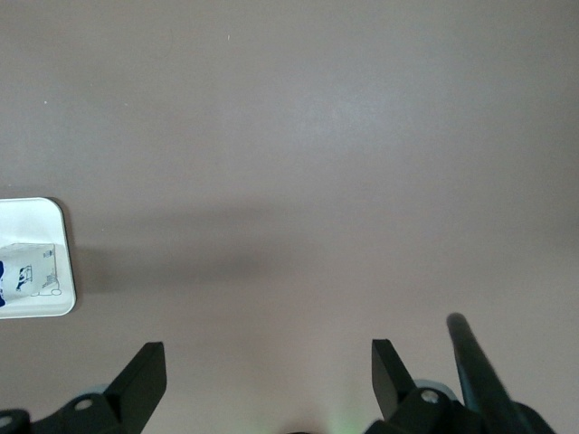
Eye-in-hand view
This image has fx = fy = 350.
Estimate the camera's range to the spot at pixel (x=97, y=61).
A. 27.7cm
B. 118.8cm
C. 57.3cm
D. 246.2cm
C. 57.3cm

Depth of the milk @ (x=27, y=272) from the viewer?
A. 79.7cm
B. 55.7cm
B. 55.7cm

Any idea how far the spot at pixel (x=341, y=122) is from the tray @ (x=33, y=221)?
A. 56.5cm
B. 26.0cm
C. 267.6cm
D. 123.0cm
A. 56.5cm

